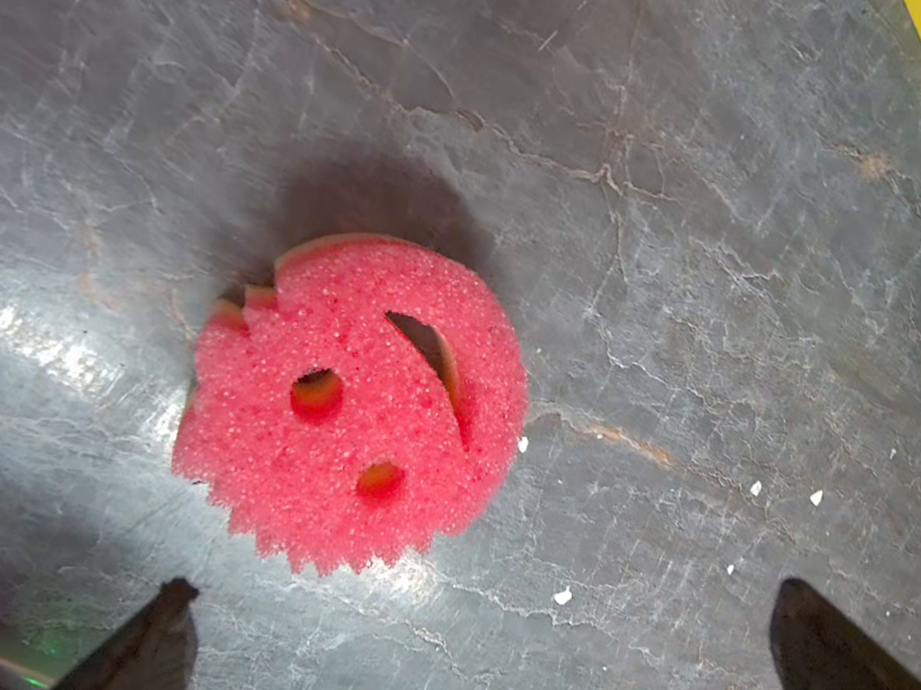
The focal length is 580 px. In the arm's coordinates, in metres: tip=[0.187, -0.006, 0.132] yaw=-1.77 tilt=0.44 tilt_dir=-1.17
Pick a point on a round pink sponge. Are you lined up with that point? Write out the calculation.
Round pink sponge: at (354, 448)
Spot straight below the gripper: (369, 399)
Offset right in the picture ≈ -0.005 m
Offset up in the picture ≈ -0.014 m
Picture right, in the arm's axes = (cos(yaw), sin(yaw)) = (cos(-1.77), sin(-1.77)) = (-0.198, -0.980)
Picture up, in the arm's axes = (-sin(yaw), cos(yaw)) = (0.980, -0.198)
Move = offset right × picture right + offset up × picture up = -0.005 × (-0.198, -0.980) + (-0.014) × (0.980, -0.198) = (-0.013, 0.008) m
New position = tip + move = (0.187, -0.006) + (-0.013, 0.008) = (0.174, 0.002) m
Distance to move = √((-0.013)² + 0.008²) = 0.015 m
Lined up (within 0.02 m)? 0.015 < 0.02, so yes
